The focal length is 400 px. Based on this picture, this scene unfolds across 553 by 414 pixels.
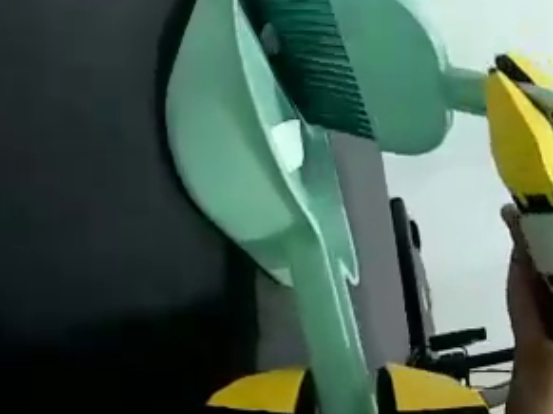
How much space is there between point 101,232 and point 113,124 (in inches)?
1.07

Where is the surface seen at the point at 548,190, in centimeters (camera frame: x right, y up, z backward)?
(11.3, 0.6, -14.1)

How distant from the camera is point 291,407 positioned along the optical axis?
92 mm

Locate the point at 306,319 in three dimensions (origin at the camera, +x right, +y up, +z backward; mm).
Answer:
(8, -33, -113)

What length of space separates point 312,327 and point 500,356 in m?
0.908

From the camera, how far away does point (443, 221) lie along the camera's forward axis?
55.01 inches

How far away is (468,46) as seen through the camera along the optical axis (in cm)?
69.8

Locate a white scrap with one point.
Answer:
(284,141)

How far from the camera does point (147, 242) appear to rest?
10.3 centimetres

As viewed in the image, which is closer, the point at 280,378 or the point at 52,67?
the point at 52,67

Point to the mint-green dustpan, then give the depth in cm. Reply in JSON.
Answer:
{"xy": [236, 135], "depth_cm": 10.5}

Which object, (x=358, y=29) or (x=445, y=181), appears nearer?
(x=358, y=29)

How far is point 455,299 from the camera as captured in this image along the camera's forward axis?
213.2cm

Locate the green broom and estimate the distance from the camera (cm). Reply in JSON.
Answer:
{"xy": [388, 59], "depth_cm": 17.5}

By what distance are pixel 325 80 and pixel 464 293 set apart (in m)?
2.258

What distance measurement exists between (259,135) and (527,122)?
0.107 meters

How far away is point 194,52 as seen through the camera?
0.360 feet

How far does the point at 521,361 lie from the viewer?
235 mm

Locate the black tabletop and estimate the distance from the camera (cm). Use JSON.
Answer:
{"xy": [12, 112], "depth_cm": 6.5}

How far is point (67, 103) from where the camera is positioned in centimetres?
8.0

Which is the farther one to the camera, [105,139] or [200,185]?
[200,185]
